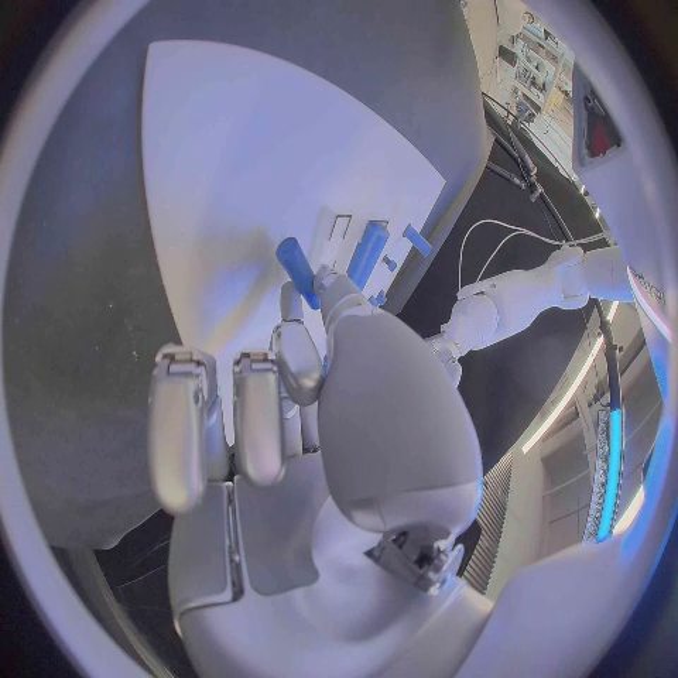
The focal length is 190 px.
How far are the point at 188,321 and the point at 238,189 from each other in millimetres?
73

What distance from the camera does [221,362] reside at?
15.4cm

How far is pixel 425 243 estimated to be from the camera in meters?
0.238

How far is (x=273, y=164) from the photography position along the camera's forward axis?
0.084m

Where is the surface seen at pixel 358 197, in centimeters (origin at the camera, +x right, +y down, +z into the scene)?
(2.2, -9.9, 14.9)

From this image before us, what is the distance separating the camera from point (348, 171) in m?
0.123

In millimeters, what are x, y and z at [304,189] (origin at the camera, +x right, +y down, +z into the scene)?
(-18, -77, 109)

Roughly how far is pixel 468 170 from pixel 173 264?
1.839 feet

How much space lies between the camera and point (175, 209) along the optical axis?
2.43 inches

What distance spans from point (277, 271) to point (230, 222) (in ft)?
0.178

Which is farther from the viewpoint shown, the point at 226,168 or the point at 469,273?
the point at 469,273

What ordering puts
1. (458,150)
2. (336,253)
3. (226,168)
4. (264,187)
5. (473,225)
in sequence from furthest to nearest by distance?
(473,225) → (458,150) → (336,253) → (264,187) → (226,168)

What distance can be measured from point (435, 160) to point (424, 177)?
0.099ft

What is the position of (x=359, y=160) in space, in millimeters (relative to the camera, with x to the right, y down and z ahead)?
(21, -110, 122)

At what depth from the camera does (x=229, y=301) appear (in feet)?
0.401

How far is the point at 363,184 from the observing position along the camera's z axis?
0.469 ft

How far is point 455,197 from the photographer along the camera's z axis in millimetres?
374

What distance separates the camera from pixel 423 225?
31.5 cm

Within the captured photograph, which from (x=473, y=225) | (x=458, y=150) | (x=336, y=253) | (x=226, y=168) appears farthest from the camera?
(x=473, y=225)

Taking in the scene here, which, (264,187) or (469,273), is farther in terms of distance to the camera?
(469,273)

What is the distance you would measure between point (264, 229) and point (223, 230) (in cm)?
2.7

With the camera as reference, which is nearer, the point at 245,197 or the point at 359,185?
the point at 245,197

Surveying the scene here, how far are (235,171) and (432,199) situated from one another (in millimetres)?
325
